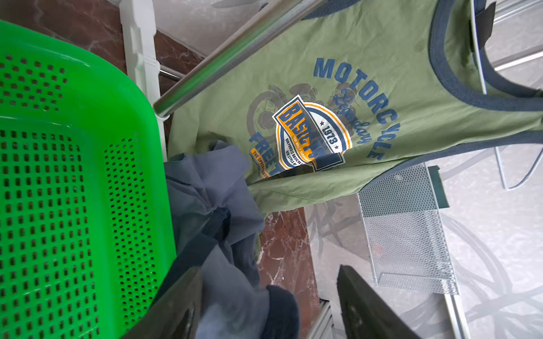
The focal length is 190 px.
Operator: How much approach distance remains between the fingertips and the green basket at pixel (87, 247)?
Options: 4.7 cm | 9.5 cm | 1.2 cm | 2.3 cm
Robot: 9.5 cm
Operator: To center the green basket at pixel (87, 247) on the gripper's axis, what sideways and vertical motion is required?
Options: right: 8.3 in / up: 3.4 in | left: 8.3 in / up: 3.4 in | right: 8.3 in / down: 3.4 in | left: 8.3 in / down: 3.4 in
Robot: left: 8.3 in / down: 3.4 in
